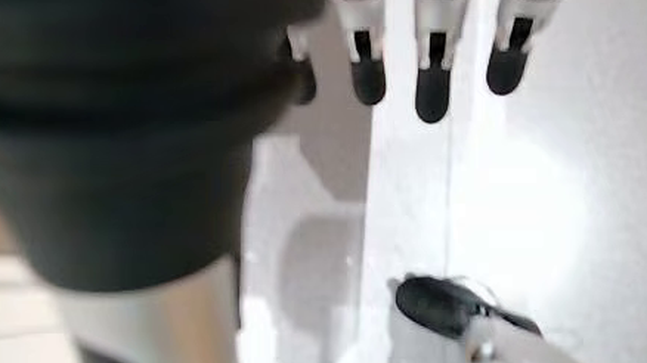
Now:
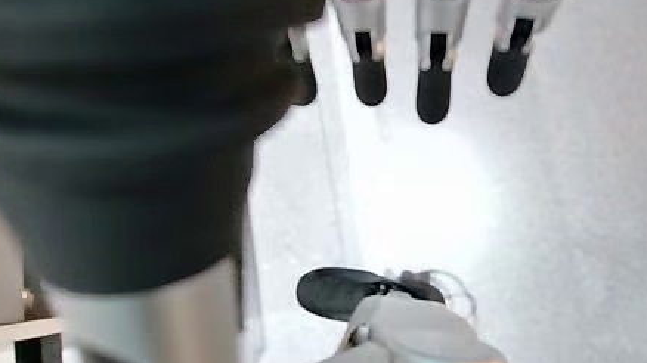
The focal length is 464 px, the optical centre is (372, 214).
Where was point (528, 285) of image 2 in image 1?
[635, 346]
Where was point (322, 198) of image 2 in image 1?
[438, 210]
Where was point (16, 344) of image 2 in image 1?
hidden
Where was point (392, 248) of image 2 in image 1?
[497, 274]
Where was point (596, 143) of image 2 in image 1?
out of view
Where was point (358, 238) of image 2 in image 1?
[465, 256]
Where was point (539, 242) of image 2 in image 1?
out of view
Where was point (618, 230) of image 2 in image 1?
out of view
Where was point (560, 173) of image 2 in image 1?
out of view
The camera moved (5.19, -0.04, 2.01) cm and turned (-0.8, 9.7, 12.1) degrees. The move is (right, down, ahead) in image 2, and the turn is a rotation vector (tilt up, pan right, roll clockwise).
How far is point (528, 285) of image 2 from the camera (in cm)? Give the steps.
In image 1: (635, 346)
Lens distortion: small
With the camera's turn undone = (635, 346) rotated by (0.8, -9.7, -12.1) degrees = (558, 284)
Parallax in x = 558 - 528 = 30 px
Pixels from centre = 558 - 372 = 186 px
Depth = (focal length × move right - pixels from centre × move ahead) / parallax = (464 × 5.19 - 186 × 2.01) / 30 = (2408.16 - 373.86) / 30 = 2034.3 / 30 = 67.8 cm
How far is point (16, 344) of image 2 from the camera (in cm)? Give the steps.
In image 1: hidden, so can't triangulate
Depth ≈ 58.5 cm
